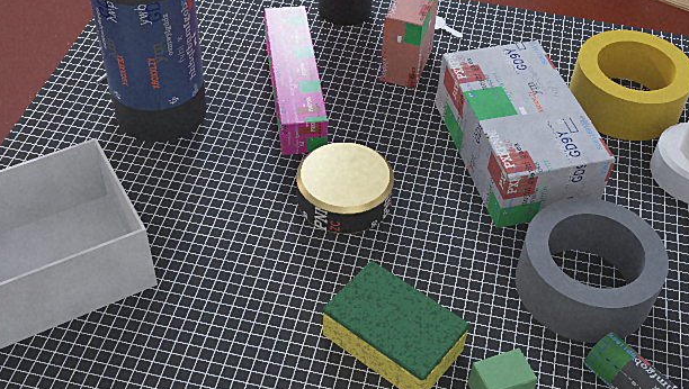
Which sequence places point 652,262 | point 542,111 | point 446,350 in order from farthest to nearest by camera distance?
point 542,111 > point 652,262 > point 446,350

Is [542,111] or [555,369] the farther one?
[542,111]

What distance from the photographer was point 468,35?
3.138 ft

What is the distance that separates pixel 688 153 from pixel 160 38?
1.553 ft

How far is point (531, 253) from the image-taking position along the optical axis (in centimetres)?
69.2

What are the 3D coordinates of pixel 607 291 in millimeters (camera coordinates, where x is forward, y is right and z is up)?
(669, 200, -74)

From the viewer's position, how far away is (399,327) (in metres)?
0.655

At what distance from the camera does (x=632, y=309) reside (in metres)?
0.666

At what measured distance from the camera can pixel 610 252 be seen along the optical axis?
29.24 inches

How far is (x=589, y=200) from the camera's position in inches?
28.81

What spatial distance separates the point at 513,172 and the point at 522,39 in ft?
0.909

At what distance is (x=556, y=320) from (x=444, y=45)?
1.205 feet

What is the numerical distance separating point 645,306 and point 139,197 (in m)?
0.435

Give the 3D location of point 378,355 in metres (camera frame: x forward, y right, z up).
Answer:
(0.650, 0.025, -0.119)

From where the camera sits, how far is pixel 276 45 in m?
0.870

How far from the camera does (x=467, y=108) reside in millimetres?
790

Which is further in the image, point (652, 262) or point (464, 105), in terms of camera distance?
point (464, 105)
